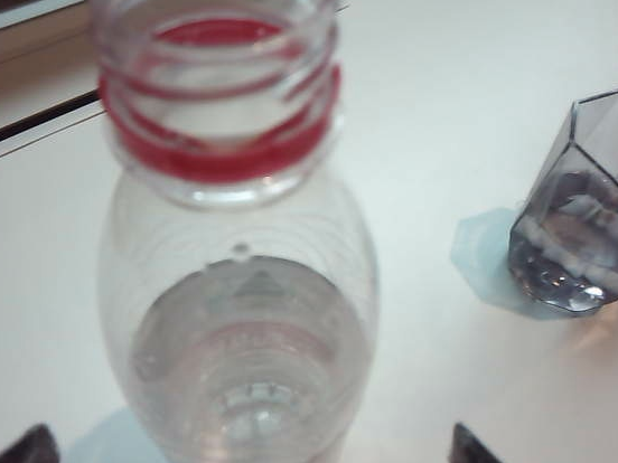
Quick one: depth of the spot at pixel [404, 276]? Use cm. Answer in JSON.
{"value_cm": 30.9}

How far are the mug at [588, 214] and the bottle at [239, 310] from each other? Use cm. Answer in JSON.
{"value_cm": 18.6}

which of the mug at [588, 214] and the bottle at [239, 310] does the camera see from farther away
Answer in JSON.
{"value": "bottle"}

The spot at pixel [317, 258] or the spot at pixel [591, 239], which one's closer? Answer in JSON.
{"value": "spot at pixel [591, 239]"}

